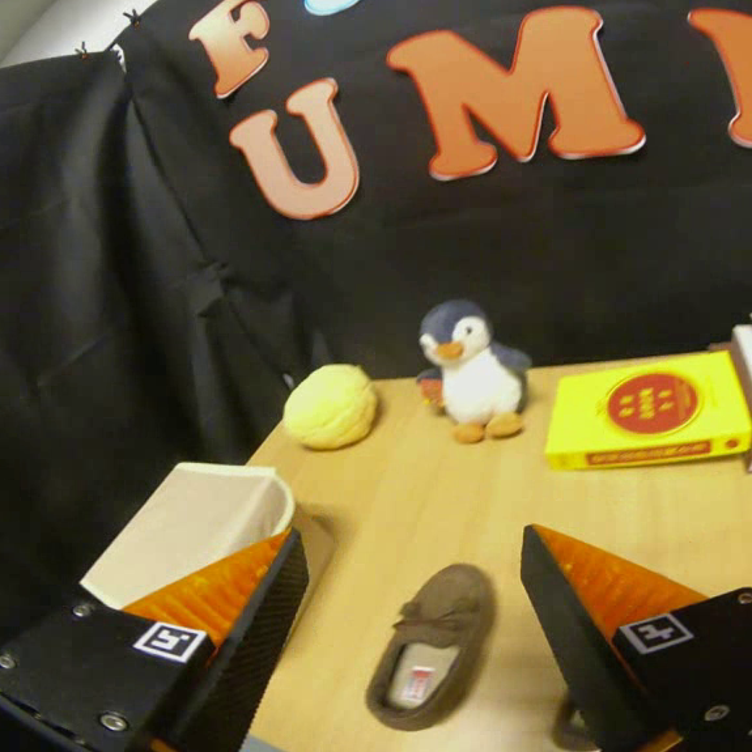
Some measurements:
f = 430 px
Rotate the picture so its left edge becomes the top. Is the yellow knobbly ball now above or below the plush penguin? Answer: above
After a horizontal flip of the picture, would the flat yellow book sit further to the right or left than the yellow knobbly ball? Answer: left
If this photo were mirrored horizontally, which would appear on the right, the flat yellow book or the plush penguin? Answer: the plush penguin
